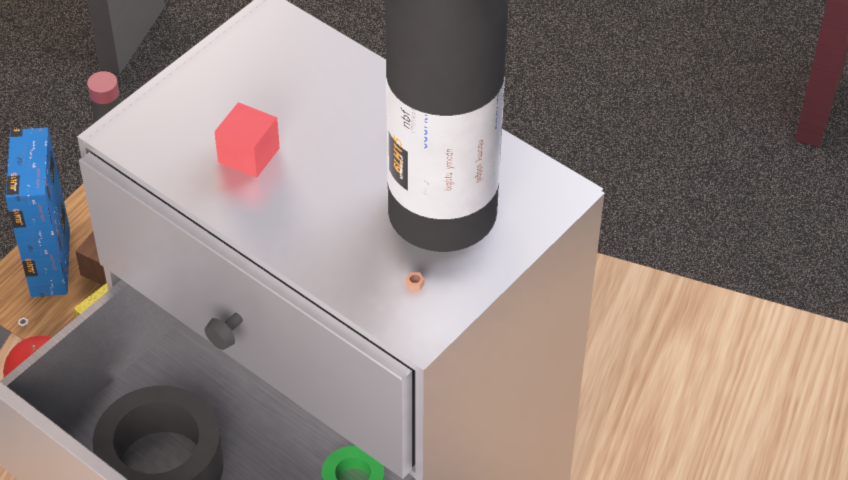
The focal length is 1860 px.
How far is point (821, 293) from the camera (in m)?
3.081
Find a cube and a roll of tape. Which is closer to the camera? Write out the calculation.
Cube: at (247, 139), depth ≈ 149.6 cm
Roll of tape: at (161, 417), depth ≈ 169.6 cm
Depths: 149.6 < 169.6
Closer to the camera: cube
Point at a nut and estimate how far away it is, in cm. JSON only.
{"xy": [415, 285], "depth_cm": 144.0}
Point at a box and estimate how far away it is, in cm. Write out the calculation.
Pixel: (38, 211)
Edge pixels: (19, 129), (55, 294)
Span in the image = √((55 - 19)² + (294 - 129)²) = 169 px
Physical span ≈ 18.7 cm
Distance = focal length · physical span / span in the image = 1860 · 18.7 / 169 = 205.8 cm
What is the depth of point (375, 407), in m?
1.461
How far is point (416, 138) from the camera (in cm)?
137.7
